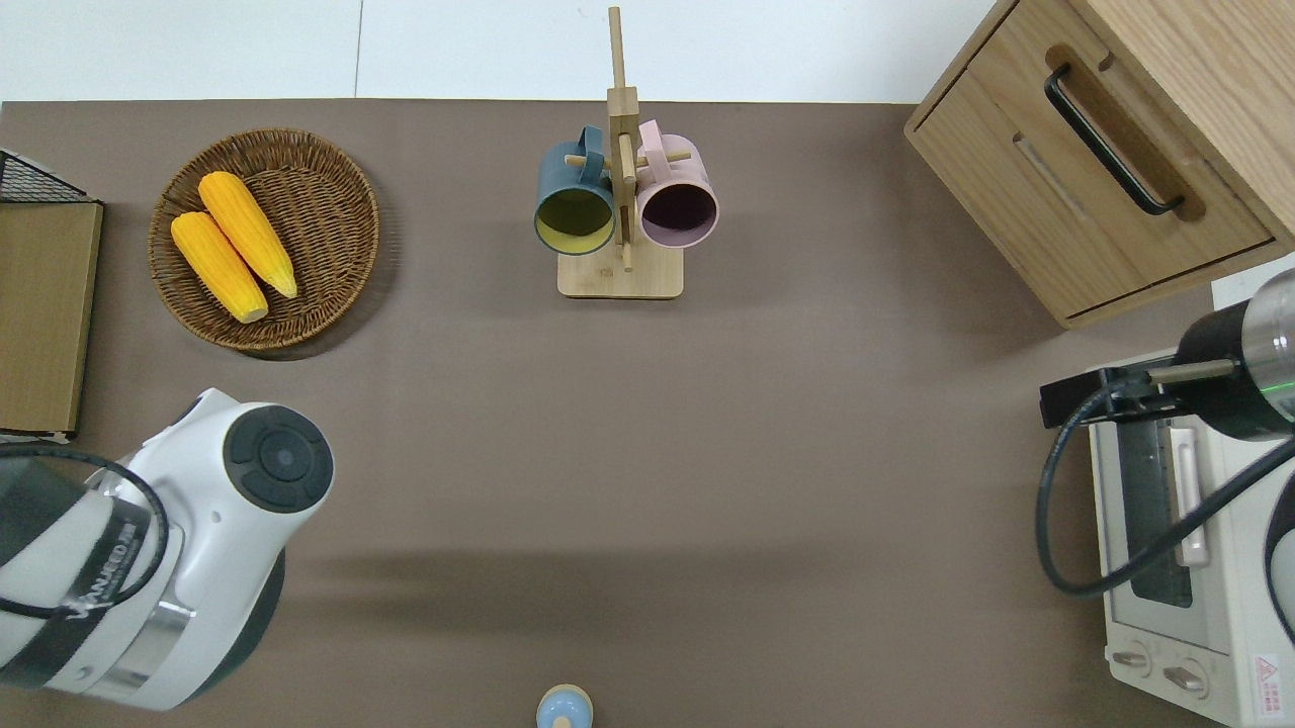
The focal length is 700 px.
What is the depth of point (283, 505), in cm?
41.0
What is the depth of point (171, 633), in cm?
37.9
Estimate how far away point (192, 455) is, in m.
0.406
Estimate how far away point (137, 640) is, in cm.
36.9
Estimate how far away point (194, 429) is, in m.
0.421
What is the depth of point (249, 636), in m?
0.415
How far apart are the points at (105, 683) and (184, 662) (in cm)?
3.5
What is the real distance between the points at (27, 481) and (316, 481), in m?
0.134
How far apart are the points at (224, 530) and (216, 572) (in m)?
0.024
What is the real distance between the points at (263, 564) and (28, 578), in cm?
10.5
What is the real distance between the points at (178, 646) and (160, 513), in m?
0.088
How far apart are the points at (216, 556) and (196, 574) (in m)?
0.013
